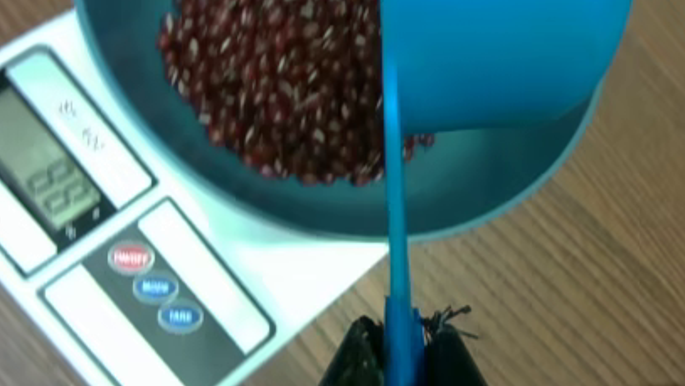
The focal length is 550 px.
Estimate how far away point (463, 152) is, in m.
0.211
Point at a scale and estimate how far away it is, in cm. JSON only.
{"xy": [167, 287], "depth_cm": 20.5}
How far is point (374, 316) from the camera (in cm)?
24.9
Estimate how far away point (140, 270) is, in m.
0.203
